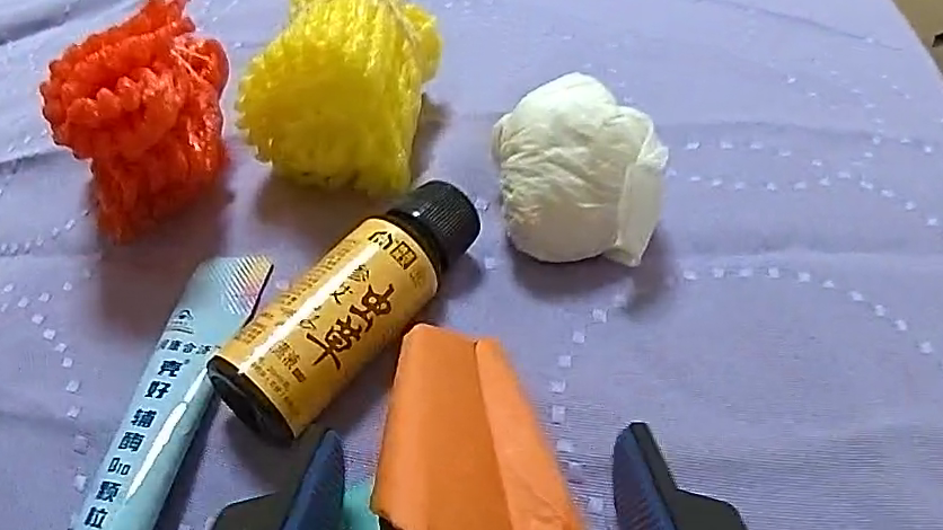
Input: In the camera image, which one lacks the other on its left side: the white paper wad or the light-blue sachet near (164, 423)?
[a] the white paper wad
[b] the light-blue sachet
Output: [b]
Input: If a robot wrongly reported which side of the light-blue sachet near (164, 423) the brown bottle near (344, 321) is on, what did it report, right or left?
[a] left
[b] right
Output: [a]
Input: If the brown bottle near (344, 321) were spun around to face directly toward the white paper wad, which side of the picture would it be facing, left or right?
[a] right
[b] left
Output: [a]
